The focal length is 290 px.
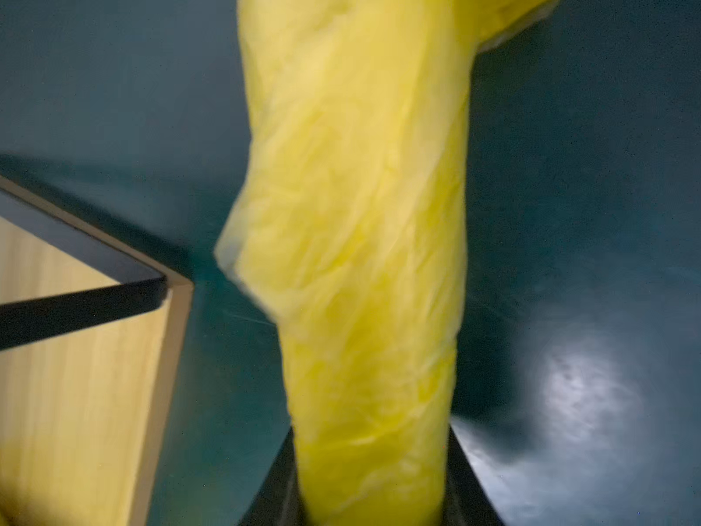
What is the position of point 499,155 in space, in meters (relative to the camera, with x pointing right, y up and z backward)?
(0.047, 0.031, -0.090)

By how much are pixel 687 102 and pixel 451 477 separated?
0.11m

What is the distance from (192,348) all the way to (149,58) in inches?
4.88

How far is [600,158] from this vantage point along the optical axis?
81 mm

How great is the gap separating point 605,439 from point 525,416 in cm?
2.2

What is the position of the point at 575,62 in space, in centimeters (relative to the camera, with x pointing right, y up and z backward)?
(6.4, 5.3, -8.1)

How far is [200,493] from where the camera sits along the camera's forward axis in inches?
6.04

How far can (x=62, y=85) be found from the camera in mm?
154

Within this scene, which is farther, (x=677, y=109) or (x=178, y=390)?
(x=178, y=390)

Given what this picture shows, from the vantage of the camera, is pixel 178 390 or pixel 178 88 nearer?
pixel 178 88

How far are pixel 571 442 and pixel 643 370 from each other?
0.03 meters

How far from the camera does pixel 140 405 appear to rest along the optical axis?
0.475 ft

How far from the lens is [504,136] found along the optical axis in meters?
0.09

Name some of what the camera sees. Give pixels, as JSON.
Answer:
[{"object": "yellow roll", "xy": [363, 229]}]

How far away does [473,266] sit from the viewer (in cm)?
9.6

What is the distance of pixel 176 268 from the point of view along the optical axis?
0.14 metres

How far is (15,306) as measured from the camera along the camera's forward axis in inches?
3.16

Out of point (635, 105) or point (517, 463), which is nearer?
point (635, 105)
